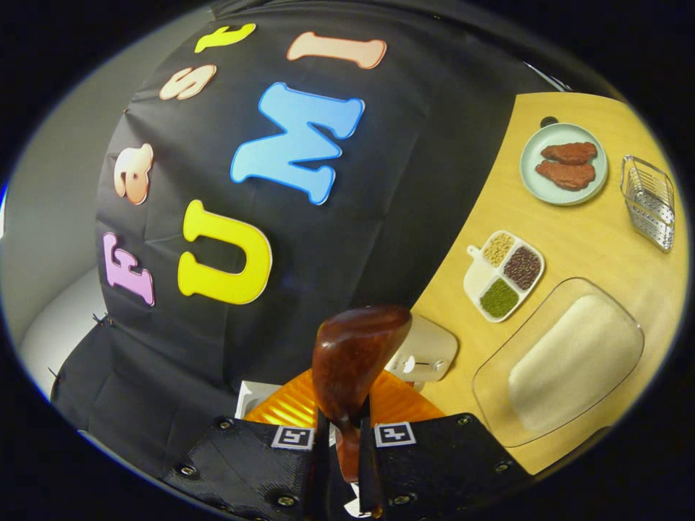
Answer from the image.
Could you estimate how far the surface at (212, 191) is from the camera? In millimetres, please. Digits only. 577
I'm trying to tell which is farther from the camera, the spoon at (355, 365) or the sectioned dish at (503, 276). sectioned dish
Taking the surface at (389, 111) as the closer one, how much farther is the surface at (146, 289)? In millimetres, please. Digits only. 198
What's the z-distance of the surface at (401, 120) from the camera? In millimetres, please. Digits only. 498
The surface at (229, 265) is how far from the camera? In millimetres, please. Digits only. 664
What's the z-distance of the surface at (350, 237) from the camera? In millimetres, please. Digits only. 635
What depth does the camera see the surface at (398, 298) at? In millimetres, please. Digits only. 703
